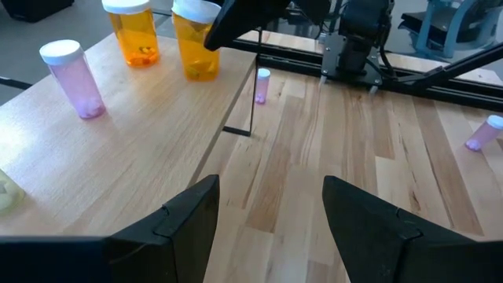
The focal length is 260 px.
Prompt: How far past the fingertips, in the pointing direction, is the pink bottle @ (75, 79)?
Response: 0.106 m.

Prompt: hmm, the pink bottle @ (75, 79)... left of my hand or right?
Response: Left.

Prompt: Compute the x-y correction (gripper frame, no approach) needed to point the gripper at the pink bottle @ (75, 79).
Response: Left by 0.151 m / up by 0.036 m.

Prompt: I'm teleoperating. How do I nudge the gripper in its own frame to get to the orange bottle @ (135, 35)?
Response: Left by 0.132 m / up by 0.071 m / forward by 0.184 m.

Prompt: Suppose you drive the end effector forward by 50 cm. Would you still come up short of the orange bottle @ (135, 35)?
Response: No.

